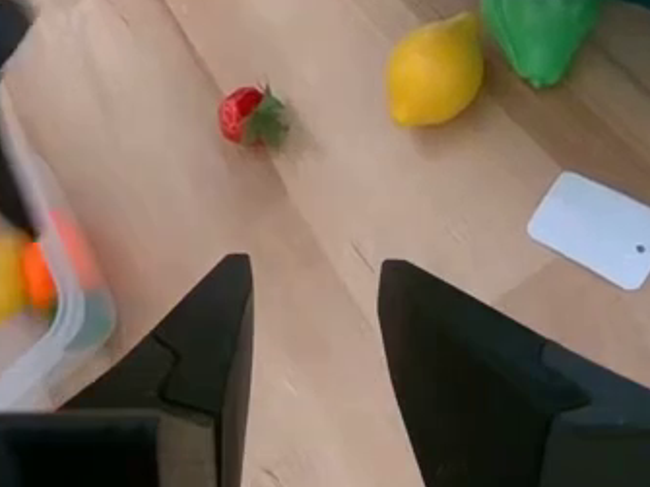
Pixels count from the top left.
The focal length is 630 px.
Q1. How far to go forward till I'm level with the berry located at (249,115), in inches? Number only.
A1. 9.0

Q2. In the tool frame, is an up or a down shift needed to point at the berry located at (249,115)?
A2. down

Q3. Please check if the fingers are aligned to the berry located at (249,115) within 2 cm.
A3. No.

